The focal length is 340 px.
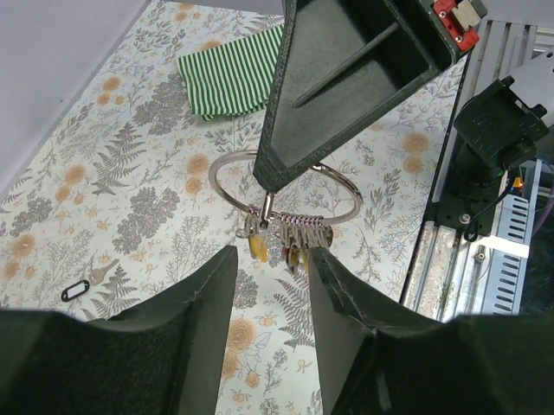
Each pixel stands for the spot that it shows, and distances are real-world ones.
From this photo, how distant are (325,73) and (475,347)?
4.86 inches

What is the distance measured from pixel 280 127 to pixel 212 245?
0.40m

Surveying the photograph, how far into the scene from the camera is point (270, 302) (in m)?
0.46

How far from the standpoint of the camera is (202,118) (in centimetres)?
61.5

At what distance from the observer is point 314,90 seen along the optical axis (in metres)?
0.13

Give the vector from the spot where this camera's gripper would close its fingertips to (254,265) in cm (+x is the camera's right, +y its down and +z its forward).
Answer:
(-3.2, 5.9, 33.8)

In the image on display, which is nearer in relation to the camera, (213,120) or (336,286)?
(336,286)

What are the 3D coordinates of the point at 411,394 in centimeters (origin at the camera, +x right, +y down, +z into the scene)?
(1.8, 2.5, 4.6)

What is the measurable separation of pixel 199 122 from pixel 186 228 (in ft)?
0.68

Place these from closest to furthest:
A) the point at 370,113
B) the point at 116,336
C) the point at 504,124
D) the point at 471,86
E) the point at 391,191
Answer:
1. the point at 116,336
2. the point at 370,113
3. the point at 504,124
4. the point at 391,191
5. the point at 471,86

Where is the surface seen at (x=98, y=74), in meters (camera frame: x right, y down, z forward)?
(-0.389, -0.295, 0.716)

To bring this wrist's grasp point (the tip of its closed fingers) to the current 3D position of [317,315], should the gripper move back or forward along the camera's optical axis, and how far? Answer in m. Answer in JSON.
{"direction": "back", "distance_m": 0.029}

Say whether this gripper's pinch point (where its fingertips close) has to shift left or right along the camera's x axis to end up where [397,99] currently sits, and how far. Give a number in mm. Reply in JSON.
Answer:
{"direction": "right", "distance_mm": 49}

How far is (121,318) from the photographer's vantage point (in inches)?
2.75

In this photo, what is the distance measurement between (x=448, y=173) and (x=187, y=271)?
409 mm

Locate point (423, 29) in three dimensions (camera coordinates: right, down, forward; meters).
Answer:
(0.052, -0.066, 0.120)

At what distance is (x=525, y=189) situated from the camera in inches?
18.73

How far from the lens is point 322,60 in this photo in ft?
0.44

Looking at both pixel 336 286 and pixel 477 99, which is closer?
pixel 336 286

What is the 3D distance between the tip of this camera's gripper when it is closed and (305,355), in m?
0.33

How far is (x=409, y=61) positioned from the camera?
0.13 metres

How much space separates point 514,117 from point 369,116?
0.32 m

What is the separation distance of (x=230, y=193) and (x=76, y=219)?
10.77 inches

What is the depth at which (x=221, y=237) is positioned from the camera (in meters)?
0.51

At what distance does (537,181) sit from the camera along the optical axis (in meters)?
0.47

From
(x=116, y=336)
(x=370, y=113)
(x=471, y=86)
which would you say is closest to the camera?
(x=116, y=336)

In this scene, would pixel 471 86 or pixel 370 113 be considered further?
pixel 471 86
